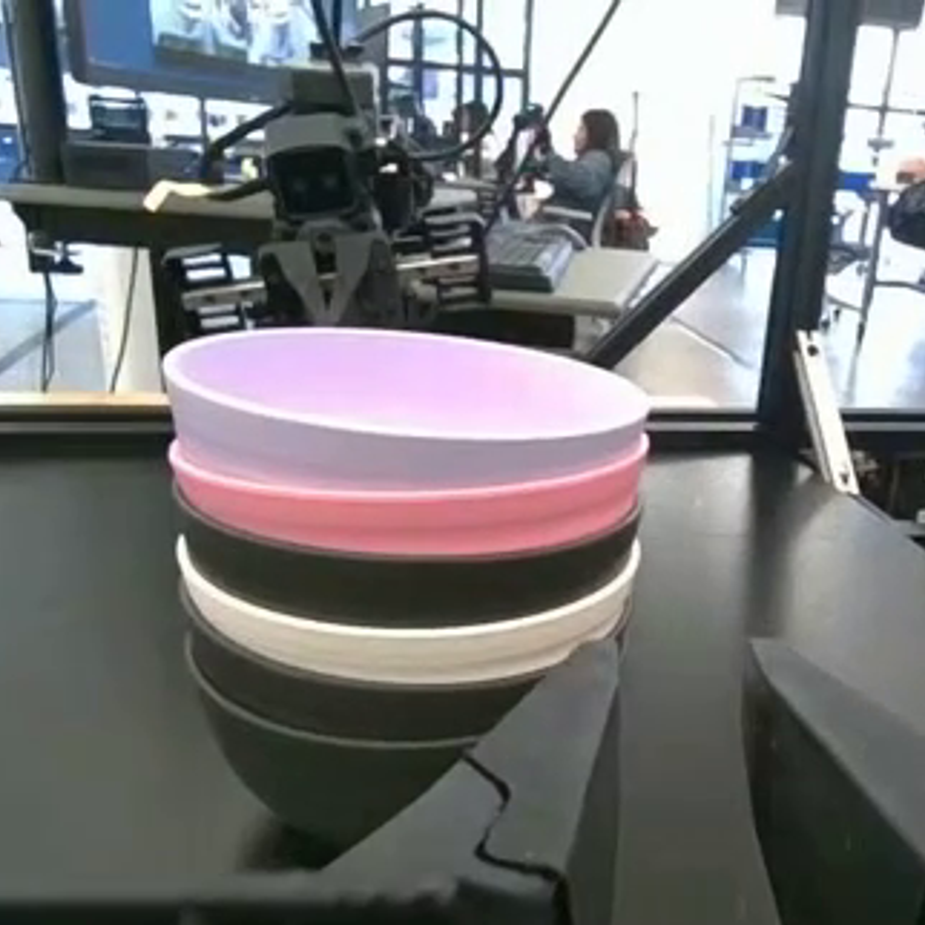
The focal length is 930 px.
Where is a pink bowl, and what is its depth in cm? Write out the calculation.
Location: (538, 515)
Edge pixels: (191, 501), (636, 496)
Size in pixels = sqrt((636 - 191)^2 + (501 - 496)^2) = 445 px
Real size: about 12.7 cm
Distance from the camera = focal length * real size / size in pixels = 930 * 12.7 / 445 = 26.5 cm
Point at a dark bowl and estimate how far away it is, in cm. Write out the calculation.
Location: (314, 584)
Edge pixels: (191, 557), (619, 570)
Size in pixels = sqrt((619 - 191)^2 + (570 - 557)^2) = 428 px
Real size: about 12.5 cm
Distance from the camera = focal length * real size / size in pixels = 930 * 12.5 / 428 = 27.2 cm
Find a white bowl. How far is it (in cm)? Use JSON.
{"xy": [466, 656], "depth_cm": 25.9}
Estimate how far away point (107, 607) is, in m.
0.47
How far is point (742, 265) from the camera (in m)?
0.83
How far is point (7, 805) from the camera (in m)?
0.33
